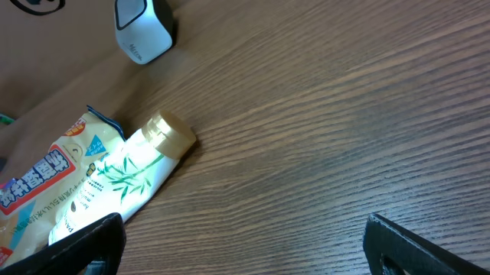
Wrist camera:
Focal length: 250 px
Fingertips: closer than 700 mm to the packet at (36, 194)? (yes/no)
Yes
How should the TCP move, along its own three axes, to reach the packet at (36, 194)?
248 mm left, 114 mm down, 165 mm forward
